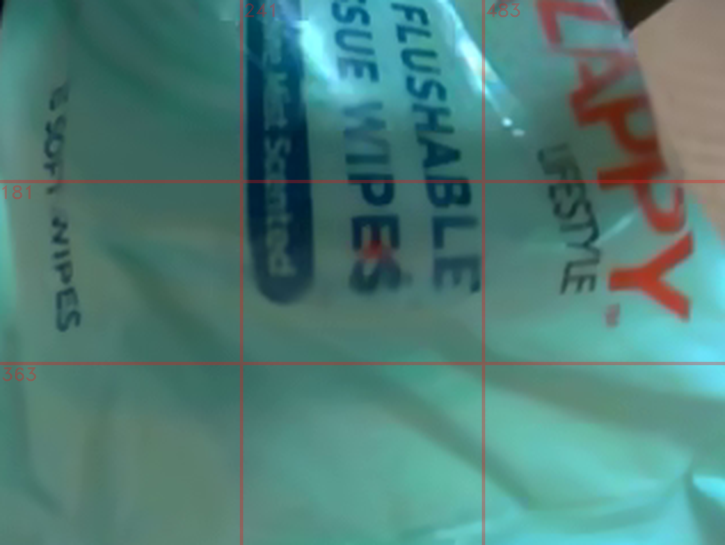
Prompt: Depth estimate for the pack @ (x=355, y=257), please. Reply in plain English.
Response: It's roughly 0.063 meters from the lens.

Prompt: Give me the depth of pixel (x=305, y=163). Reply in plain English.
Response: It's roughly 0.064 meters from the lens.

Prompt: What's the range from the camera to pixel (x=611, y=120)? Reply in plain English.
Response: I'd say 0.067 meters.

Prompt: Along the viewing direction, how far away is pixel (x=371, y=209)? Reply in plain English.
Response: Roughly 0.064 meters.

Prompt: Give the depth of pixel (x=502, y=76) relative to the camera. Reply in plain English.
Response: 0.067 meters.

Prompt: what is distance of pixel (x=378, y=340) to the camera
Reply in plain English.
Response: Pixel (x=378, y=340) sits about 0.067 meters away.

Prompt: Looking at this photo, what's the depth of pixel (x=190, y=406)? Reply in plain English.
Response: The depth is 0.066 meters.

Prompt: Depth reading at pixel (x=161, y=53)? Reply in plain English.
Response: Roughly 0.065 meters from the viewpoint.

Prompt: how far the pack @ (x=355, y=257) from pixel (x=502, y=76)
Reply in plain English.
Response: The distance is about 0.021 meters.

